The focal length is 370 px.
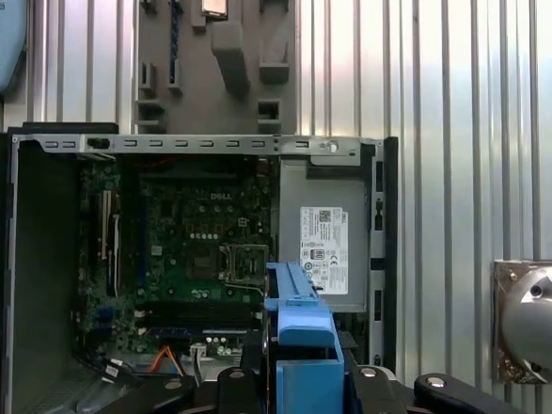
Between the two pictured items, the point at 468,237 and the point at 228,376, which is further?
the point at 468,237

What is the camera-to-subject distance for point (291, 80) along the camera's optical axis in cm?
49.4

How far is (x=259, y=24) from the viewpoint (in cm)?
49.0

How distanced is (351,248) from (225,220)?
0.192 metres

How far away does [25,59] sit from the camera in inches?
19.38

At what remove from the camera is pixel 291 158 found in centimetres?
33.3

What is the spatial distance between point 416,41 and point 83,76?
45.3cm

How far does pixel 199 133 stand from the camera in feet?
1.588

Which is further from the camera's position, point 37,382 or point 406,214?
point 406,214

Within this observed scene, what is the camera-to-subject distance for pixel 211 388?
0.373ft

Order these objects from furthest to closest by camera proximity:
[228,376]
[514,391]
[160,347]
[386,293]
[514,391], [160,347], [386,293], [228,376]

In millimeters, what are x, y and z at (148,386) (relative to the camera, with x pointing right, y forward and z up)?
(-37, 107, -52)

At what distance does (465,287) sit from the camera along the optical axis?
497 mm

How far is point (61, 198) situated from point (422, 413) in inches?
17.26

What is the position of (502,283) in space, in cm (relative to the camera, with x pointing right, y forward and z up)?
(29.5, 48.5, -10.0)

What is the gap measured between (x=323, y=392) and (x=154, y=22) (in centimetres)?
51.0

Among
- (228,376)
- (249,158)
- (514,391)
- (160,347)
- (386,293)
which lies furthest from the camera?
(514,391)

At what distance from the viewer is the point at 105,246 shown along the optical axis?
45.2cm

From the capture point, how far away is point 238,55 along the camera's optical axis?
0.366 metres

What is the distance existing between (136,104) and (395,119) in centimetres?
33.3

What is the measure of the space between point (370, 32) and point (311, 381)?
497 millimetres

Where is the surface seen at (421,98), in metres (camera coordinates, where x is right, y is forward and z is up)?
(0.196, 0.502, 0.146)

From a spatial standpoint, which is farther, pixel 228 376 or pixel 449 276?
pixel 449 276
